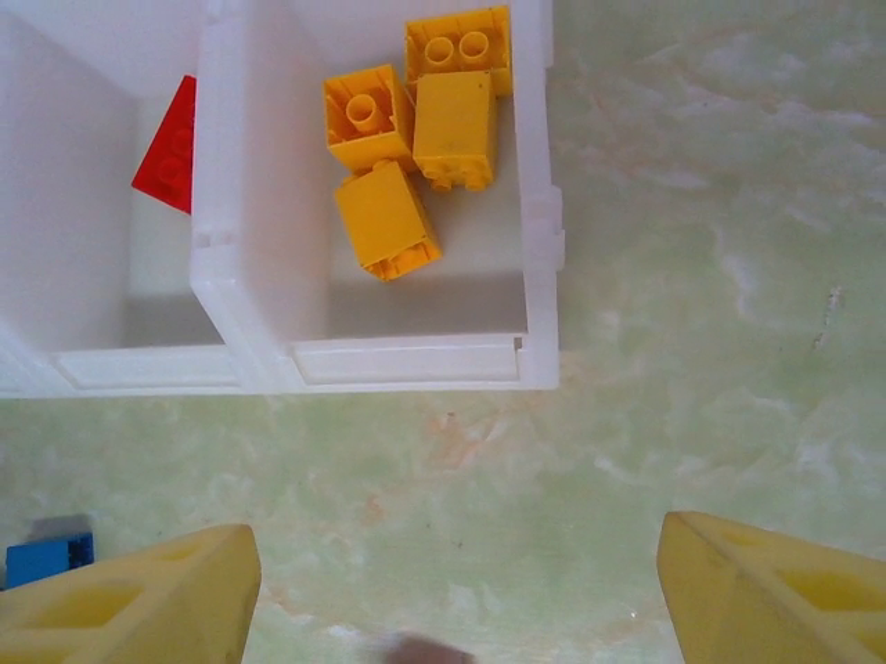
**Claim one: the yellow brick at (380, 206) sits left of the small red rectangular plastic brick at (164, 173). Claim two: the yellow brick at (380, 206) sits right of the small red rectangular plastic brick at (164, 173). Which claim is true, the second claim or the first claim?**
the second claim

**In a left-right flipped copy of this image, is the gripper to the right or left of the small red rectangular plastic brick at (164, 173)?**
left

